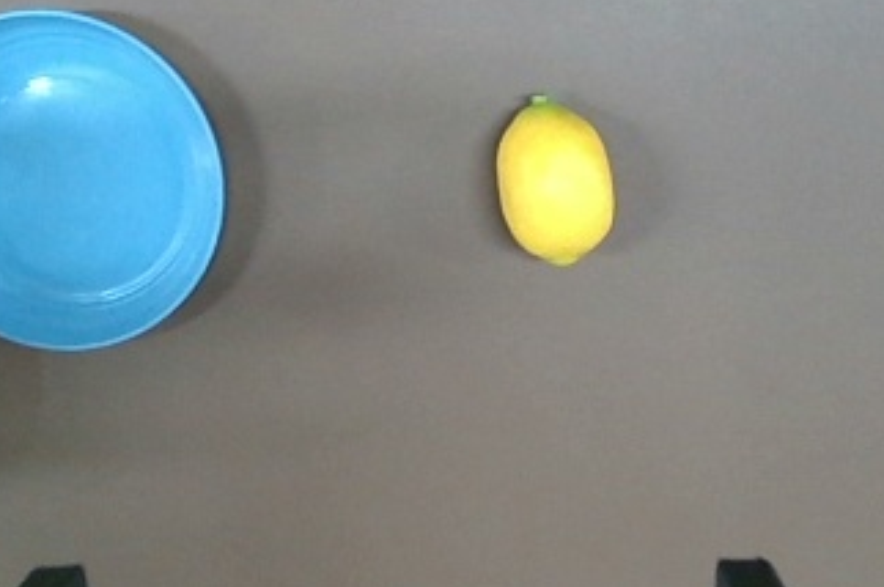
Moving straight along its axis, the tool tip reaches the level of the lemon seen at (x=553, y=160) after 39 cm.
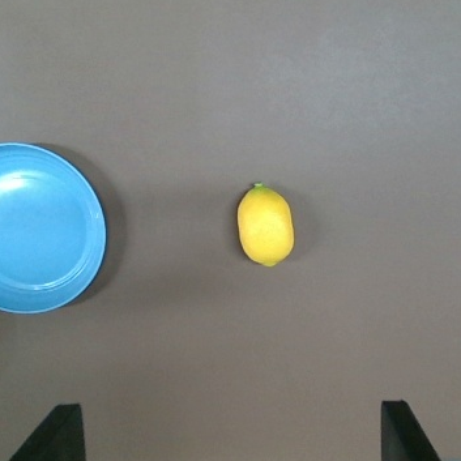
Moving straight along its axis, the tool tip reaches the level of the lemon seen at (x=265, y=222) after 37 cm.
